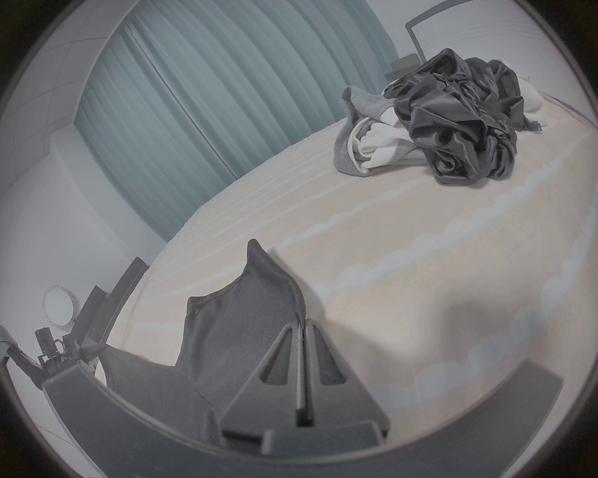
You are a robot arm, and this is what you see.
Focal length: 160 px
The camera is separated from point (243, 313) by 13.4 centimetres.
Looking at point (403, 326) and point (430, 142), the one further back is point (430, 142).
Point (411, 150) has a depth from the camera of 14.9 centimetres.
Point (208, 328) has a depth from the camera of 14.0 centimetres.
